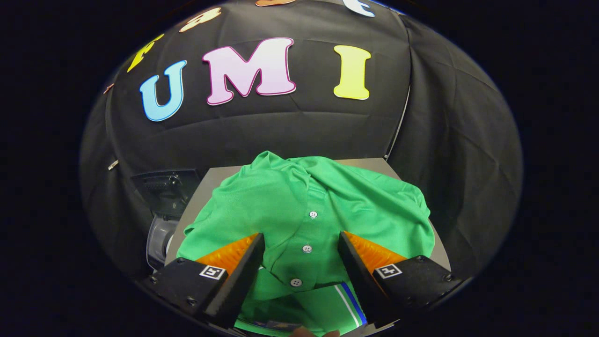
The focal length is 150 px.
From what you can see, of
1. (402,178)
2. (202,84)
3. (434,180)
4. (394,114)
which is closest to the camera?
(202,84)

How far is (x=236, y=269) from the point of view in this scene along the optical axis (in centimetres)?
7.4

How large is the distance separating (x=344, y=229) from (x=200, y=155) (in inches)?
29.08

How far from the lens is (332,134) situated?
66.5 centimetres

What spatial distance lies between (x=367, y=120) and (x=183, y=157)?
93.7 cm

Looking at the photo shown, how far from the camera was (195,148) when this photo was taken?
59.6 cm

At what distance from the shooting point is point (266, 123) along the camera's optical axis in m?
0.589

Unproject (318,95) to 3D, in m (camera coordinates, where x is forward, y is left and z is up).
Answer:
(0.534, -0.063, 0.364)

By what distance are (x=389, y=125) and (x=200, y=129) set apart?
0.901 m

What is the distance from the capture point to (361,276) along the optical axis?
0.232 feet

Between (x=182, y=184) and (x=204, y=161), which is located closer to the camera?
(x=182, y=184)

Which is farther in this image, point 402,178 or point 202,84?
point 402,178

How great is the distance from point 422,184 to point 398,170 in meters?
0.173

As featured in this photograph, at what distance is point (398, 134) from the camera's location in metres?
0.668

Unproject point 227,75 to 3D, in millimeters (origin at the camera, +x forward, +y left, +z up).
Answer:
(415, 294, 443)

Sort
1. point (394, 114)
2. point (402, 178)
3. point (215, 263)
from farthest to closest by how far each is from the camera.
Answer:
point (402, 178)
point (394, 114)
point (215, 263)

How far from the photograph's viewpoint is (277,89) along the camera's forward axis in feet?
1.636

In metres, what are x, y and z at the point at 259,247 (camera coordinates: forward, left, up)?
(0.123, 0.041, -0.077)

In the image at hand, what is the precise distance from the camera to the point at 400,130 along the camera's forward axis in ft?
2.131

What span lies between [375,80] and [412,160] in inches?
18.74

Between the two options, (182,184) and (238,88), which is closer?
(182,184)

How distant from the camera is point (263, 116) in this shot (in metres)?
0.567

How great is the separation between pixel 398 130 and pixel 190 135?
3.410 feet
